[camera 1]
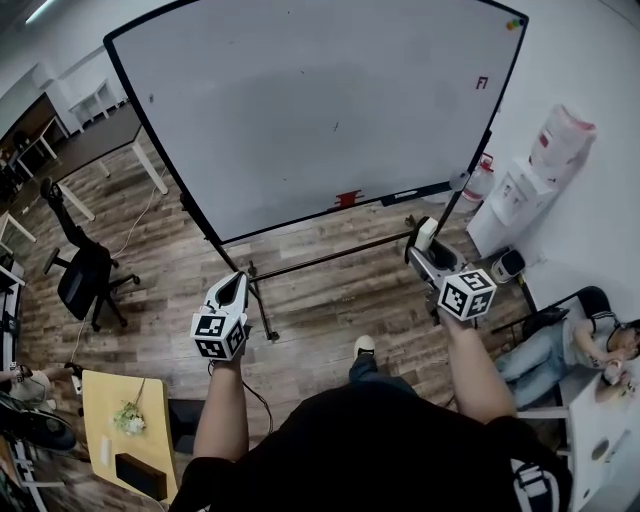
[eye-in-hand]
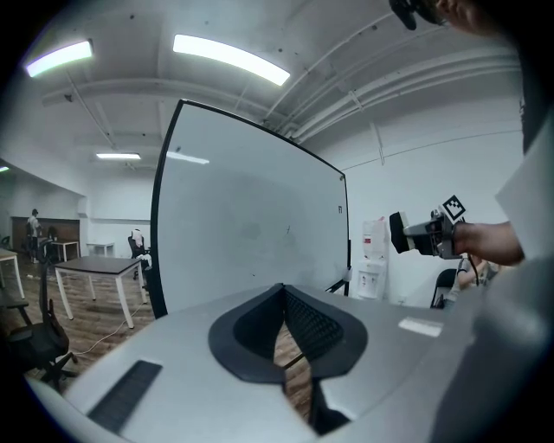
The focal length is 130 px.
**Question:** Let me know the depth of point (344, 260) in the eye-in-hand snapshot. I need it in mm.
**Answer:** 986 mm

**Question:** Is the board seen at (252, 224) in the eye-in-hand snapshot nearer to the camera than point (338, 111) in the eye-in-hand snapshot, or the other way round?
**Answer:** the board seen at (252, 224) in the eye-in-hand snapshot

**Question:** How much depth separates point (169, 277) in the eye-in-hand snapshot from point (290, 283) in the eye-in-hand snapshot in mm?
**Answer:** 299 mm

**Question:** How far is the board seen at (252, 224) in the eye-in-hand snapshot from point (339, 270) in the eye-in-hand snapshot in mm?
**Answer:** 819 mm

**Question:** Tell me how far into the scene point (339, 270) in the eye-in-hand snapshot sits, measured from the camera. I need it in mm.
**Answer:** 934 mm

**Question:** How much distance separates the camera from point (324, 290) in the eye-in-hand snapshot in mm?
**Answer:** 788 mm

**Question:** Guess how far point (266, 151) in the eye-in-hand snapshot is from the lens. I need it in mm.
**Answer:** 550 mm

